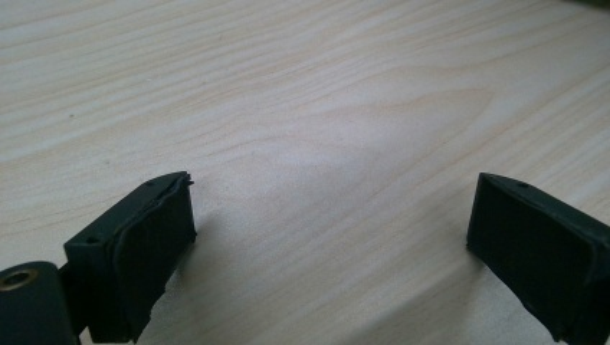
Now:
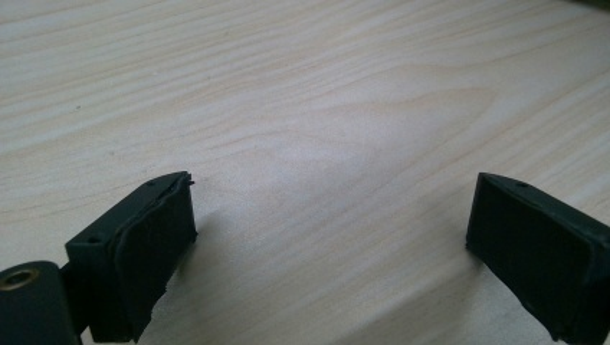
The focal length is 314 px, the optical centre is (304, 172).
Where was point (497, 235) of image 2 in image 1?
[498, 238]
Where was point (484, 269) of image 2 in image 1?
[486, 272]
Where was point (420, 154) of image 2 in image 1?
[419, 157]
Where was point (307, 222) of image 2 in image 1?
[306, 228]
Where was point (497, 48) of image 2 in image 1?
[492, 48]
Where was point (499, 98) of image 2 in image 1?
[497, 98]
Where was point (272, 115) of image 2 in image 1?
[269, 120]
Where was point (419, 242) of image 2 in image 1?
[420, 246]
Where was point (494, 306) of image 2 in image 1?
[497, 309]
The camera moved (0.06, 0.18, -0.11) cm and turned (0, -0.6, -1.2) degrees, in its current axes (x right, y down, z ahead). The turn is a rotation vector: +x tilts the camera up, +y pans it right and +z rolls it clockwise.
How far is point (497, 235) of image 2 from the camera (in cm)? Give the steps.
In image 1: (498, 238)
Lens distortion: small
Without the rotation = (498, 238) rotated by (0, 0.6, 1.2) degrees = (501, 243)
Disparity in y = 243 − 235 = 8 px, too small to triangulate
Estimated depth ≈ 7.7 cm
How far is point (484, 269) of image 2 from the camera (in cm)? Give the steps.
In image 1: (486, 272)
Lens distortion: small
Without the rotation = (486, 272) rotated by (0, 0.6, 1.2) degrees = (488, 276)
Disparity in y = 276 − 269 = 7 px, too small to triangulate
Estimated depth ≈ 9.4 cm
